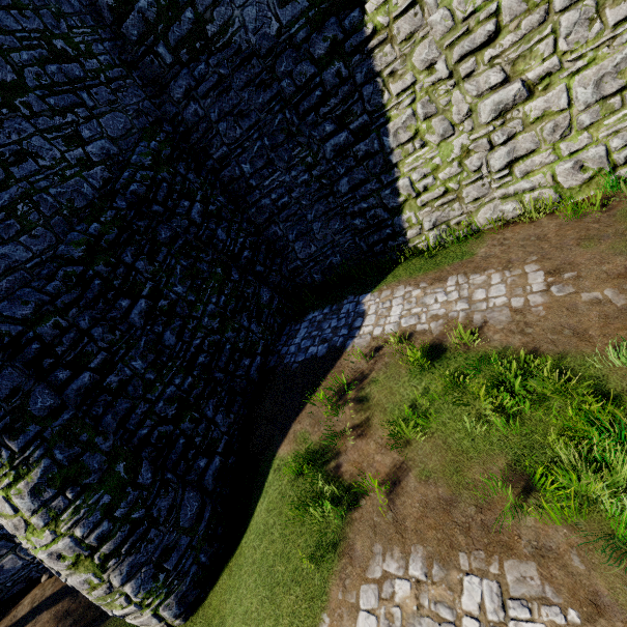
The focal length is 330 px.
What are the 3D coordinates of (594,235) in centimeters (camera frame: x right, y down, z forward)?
(530, -147, 625)

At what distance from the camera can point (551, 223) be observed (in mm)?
7128

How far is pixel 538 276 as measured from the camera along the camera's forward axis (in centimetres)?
627

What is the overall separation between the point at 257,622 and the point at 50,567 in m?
3.35

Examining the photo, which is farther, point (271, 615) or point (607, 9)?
point (607, 9)

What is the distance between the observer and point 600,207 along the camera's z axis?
22.0 ft

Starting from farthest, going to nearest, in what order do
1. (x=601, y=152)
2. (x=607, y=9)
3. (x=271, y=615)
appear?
1. (x=601, y=152)
2. (x=607, y=9)
3. (x=271, y=615)

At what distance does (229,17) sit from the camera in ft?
25.9

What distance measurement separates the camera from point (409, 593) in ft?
13.5

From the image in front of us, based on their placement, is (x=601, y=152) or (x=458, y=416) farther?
(x=601, y=152)

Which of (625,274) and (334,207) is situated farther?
(334,207)

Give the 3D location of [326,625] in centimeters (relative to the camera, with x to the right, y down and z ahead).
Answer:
(18, 408, 435)

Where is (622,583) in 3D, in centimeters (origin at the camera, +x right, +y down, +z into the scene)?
(310, 271, 333)

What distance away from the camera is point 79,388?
578cm

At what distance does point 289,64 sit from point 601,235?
7782 millimetres

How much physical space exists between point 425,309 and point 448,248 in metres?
2.27

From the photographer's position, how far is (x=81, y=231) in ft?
22.4

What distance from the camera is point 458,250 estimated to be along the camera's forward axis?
26.9 ft

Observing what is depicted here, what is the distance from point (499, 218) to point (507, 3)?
395cm

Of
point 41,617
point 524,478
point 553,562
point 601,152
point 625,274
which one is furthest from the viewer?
point 41,617

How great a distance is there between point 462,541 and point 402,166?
7.80m

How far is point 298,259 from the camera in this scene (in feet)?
34.2

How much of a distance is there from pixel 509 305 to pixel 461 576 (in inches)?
171
